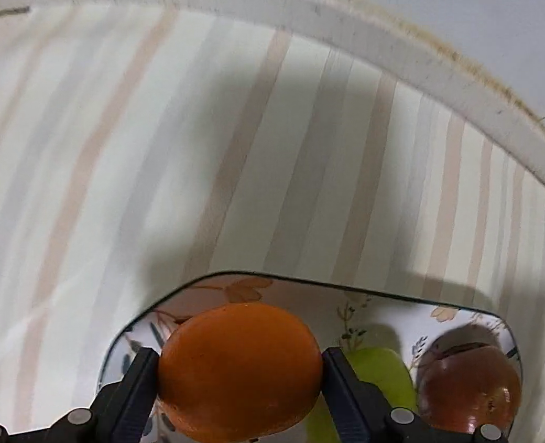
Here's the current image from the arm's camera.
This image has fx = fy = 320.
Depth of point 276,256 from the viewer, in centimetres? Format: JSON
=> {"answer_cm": 17.2}
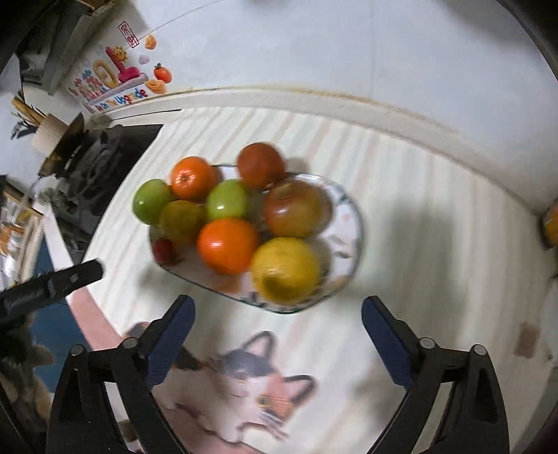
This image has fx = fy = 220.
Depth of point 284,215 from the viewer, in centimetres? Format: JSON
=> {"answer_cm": 19.6}
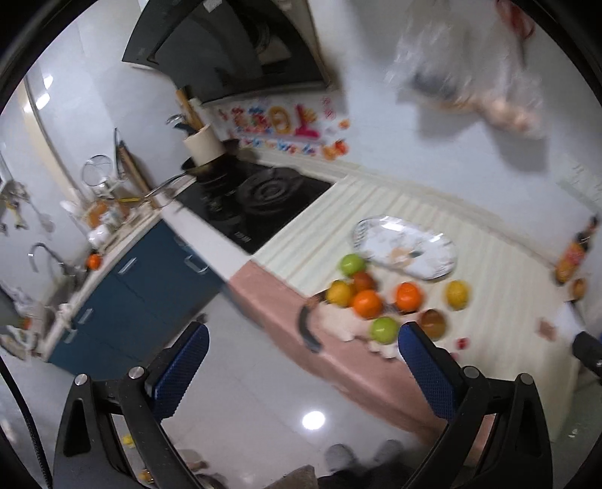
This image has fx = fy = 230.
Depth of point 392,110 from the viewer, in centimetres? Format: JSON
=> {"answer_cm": 51.4}
